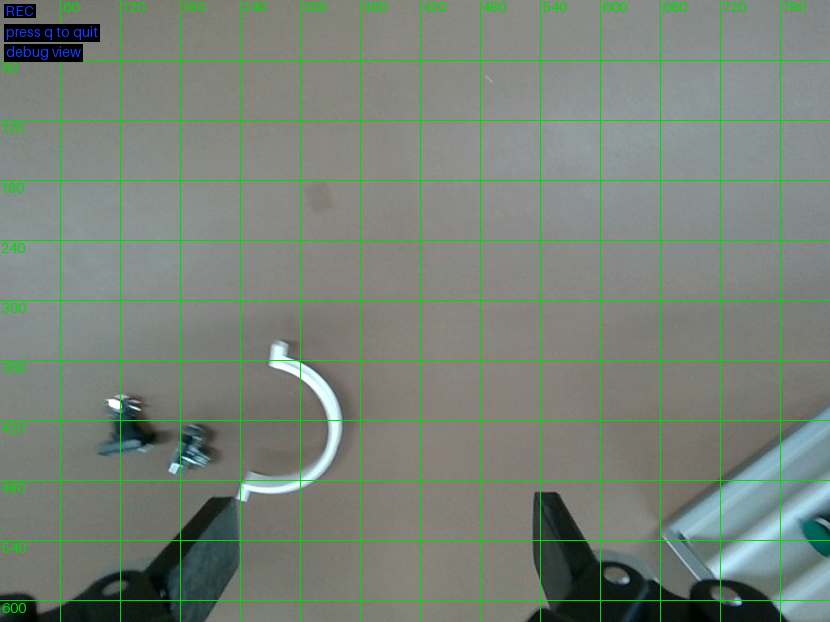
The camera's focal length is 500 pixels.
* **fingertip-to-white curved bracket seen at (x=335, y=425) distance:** 42cm
